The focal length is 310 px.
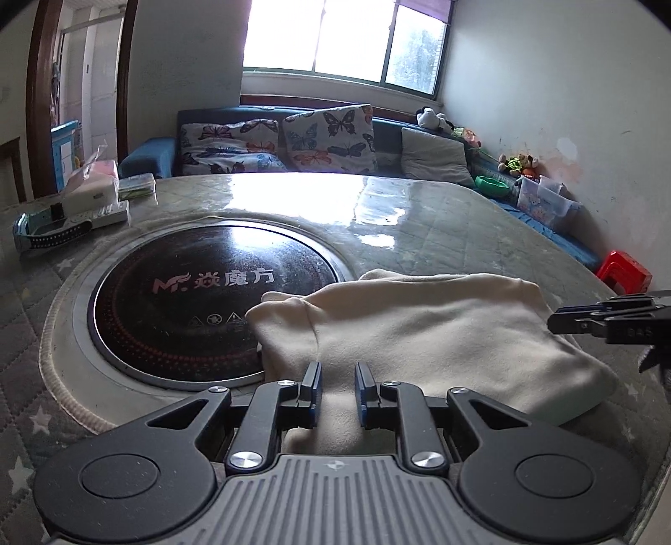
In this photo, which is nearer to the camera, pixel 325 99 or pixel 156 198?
pixel 156 198

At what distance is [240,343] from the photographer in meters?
0.211

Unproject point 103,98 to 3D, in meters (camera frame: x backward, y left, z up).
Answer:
(-2.542, 3.020, 2.543)

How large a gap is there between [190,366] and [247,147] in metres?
1.752

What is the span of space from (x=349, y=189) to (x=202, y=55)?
71.14 inches

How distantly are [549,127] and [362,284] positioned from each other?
98.08 inches

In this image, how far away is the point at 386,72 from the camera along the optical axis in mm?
2464

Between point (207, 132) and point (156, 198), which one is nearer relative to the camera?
point (156, 198)

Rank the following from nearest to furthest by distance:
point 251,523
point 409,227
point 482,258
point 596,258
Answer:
point 251,523
point 482,258
point 409,227
point 596,258

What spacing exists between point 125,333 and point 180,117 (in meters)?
1.913

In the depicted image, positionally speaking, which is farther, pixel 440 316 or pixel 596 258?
pixel 596 258

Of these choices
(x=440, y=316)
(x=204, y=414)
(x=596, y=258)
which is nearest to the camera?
(x=204, y=414)

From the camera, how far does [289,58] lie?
2.148m

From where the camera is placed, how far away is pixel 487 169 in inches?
85.44

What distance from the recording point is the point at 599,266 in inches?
55.83

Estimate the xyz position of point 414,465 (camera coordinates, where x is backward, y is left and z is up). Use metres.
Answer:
(-0.061, -0.018, -0.038)

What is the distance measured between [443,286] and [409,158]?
2151 millimetres

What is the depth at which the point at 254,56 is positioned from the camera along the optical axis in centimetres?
203.9

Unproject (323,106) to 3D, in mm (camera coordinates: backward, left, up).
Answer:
(-2174, 104, 1518)

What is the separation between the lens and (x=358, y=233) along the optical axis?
37.2 centimetres

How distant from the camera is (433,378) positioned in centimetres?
16.1

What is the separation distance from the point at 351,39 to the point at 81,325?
3135 millimetres

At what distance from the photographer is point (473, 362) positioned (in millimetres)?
173
